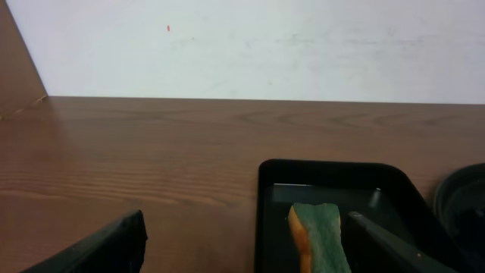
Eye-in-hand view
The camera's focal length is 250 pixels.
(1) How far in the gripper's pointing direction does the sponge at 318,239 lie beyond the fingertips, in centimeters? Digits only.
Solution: 10.5
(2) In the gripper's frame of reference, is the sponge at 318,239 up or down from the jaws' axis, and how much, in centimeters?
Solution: down 12.9
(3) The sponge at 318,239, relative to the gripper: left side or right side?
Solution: right
